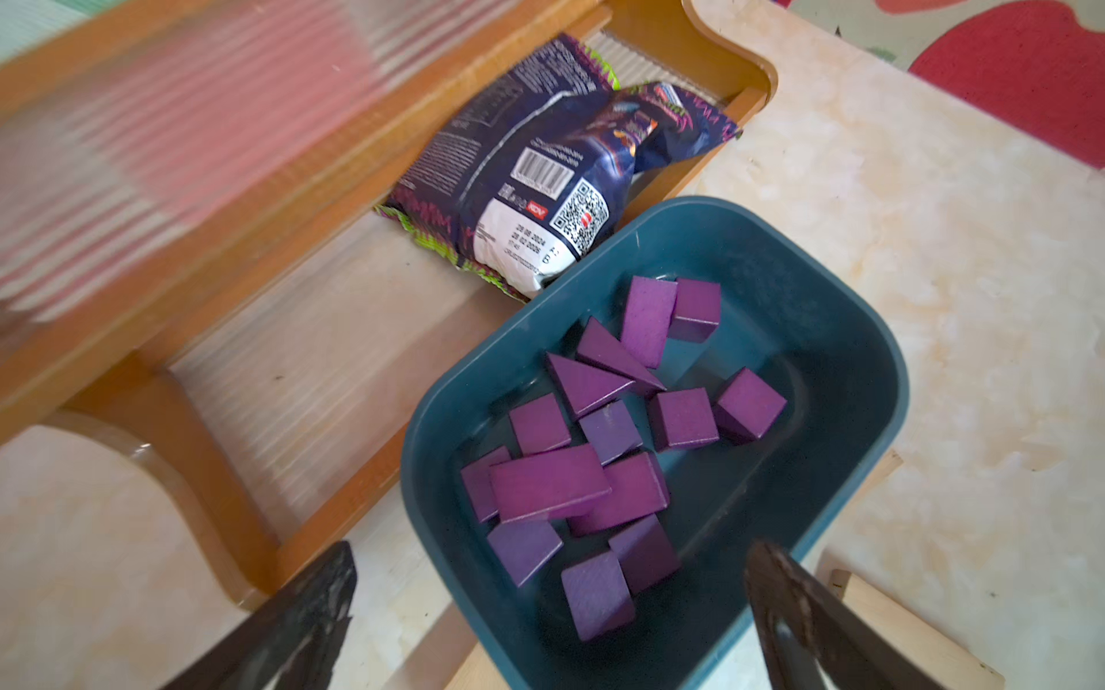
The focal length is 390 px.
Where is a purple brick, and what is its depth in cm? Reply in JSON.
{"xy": [600, 602], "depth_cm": 19.7}
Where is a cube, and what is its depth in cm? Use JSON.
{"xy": [750, 406], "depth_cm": 22.4}
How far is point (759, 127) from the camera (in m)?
0.342
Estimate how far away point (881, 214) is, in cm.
30.6
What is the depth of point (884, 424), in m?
0.184
